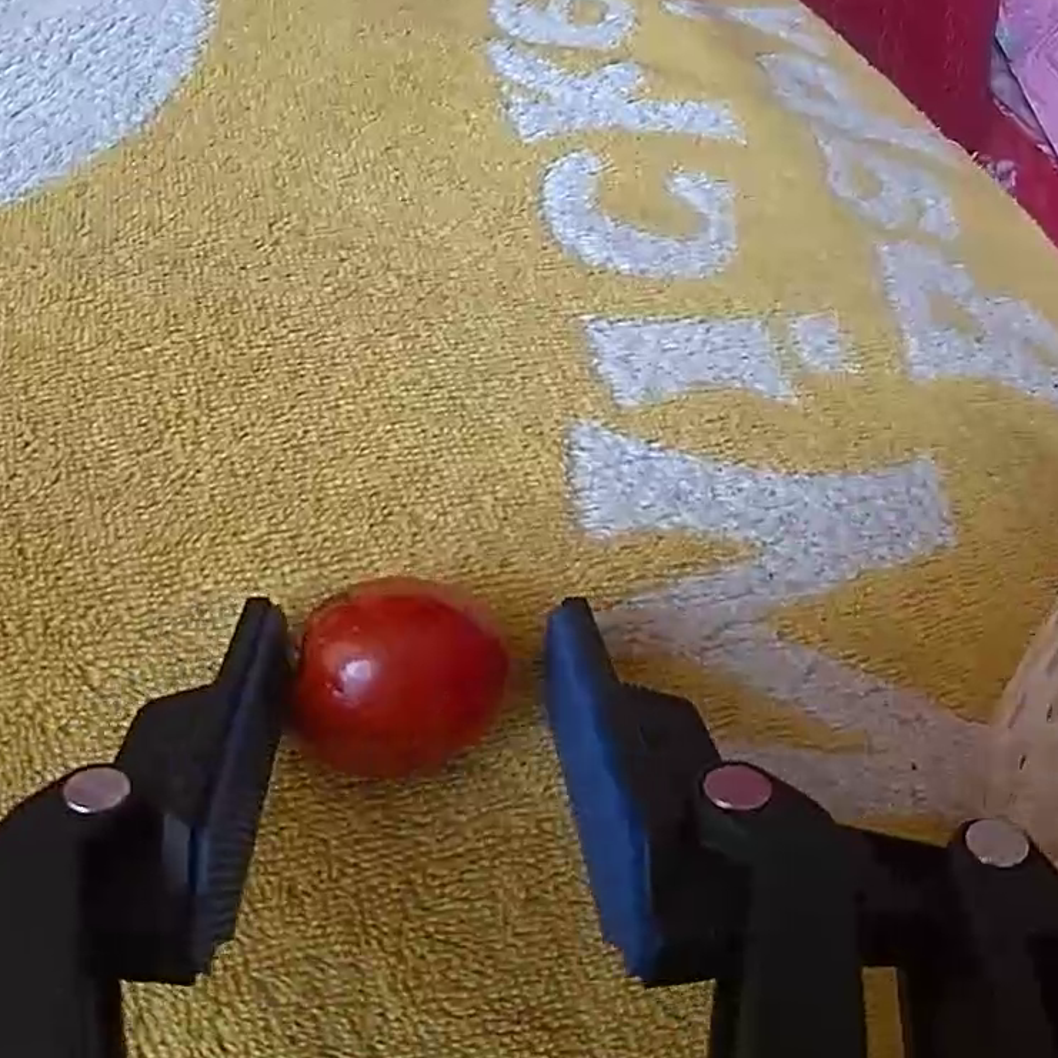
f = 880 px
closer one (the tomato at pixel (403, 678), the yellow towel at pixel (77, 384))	tomato
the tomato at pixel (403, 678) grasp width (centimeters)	2.8
